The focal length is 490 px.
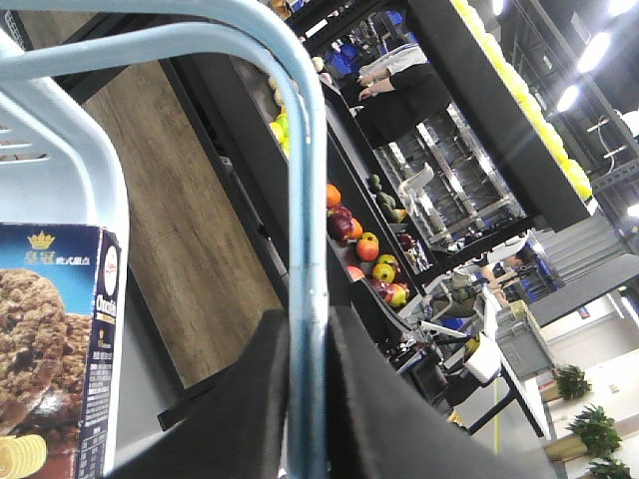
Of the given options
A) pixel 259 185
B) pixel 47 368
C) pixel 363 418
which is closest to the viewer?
pixel 363 418

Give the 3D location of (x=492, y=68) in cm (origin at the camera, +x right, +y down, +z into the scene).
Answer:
(51.8, -41.9, 139.3)

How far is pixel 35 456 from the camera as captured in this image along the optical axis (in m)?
0.206

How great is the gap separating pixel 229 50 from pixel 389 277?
147.3 centimetres

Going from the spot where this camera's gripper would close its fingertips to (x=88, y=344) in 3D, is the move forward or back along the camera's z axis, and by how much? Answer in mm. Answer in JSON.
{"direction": "forward", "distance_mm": 104}

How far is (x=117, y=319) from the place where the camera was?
261mm

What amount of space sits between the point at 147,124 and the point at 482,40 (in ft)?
3.424

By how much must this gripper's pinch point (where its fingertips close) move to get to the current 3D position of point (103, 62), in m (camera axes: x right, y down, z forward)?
(-0.071, -0.084, 0.053)

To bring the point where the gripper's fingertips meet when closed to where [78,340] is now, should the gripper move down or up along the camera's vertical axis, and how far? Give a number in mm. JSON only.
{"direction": "down", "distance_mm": 25}

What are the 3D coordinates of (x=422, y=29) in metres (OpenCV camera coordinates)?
(0.364, -0.596, 1.571)

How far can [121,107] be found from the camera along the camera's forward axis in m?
1.507

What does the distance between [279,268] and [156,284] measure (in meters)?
0.400

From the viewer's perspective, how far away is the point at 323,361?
0.109 metres

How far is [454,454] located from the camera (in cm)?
6.2

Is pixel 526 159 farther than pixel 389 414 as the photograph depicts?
Yes

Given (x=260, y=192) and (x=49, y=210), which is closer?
(x=49, y=210)

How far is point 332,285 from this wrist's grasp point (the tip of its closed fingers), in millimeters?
1094

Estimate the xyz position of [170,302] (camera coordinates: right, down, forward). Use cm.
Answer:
(-40.2, 25.0, 145.0)

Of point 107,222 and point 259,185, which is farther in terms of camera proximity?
point 259,185

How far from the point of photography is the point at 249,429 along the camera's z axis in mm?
70

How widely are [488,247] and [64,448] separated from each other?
163.0cm

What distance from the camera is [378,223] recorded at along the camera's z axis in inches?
71.73

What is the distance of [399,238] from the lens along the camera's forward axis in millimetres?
2215

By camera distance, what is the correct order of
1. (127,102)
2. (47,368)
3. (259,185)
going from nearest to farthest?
(47,368) → (259,185) → (127,102)

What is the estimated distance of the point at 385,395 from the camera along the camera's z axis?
0.079m

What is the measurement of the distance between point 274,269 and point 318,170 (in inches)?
48.15

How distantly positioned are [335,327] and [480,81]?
1.451 m
